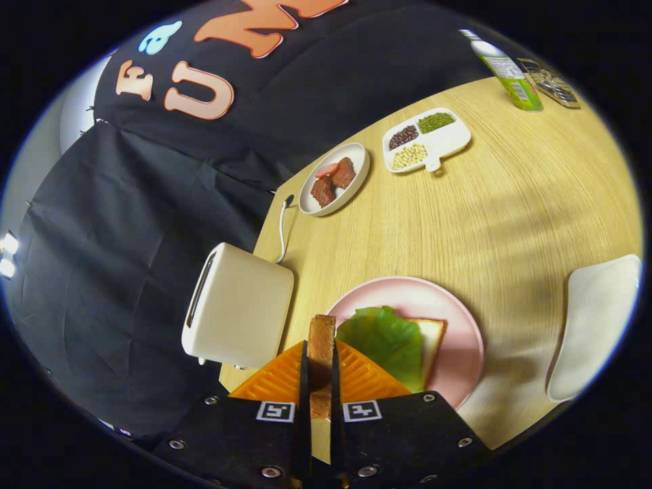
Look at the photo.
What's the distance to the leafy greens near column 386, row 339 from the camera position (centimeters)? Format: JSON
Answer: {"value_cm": 17.8}
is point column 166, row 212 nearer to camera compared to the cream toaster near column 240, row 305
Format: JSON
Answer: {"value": false}
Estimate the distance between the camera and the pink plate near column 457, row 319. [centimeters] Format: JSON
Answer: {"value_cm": 16.2}
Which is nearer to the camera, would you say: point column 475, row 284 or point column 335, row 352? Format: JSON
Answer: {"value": "point column 335, row 352"}
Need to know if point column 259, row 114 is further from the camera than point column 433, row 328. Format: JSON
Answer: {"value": true}
